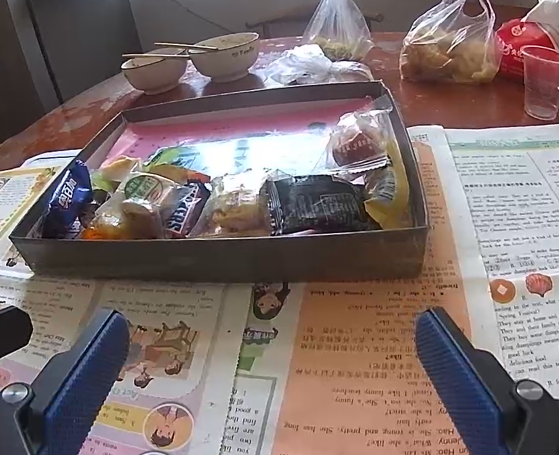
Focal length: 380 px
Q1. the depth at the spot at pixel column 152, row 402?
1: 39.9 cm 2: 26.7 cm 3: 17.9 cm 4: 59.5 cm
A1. 3

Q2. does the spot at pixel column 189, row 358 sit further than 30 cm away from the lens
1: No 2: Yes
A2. 1

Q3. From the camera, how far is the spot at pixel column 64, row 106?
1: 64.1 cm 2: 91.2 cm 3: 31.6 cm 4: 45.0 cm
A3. 1

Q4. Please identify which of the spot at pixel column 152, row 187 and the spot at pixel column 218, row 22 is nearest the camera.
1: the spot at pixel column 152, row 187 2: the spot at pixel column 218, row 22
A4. 1

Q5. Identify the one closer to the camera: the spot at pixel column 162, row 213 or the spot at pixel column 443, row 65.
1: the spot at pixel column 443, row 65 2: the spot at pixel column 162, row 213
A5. 2

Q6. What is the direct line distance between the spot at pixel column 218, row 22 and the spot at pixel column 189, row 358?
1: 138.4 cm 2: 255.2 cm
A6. 1

